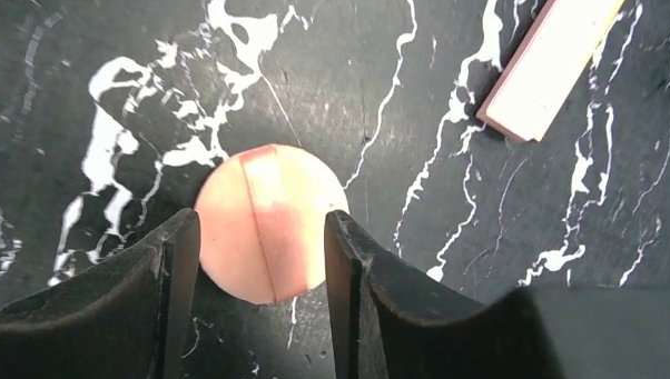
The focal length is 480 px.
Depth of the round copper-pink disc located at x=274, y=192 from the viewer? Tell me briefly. The camera is separated from the round copper-pink disc located at x=274, y=192 by 17.8 cm.
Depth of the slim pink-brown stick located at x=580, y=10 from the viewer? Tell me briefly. The camera is separated from the slim pink-brown stick located at x=580, y=10 by 19.7 cm.
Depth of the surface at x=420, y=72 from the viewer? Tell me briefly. The camera is separated from the surface at x=420, y=72 by 19.9 cm.
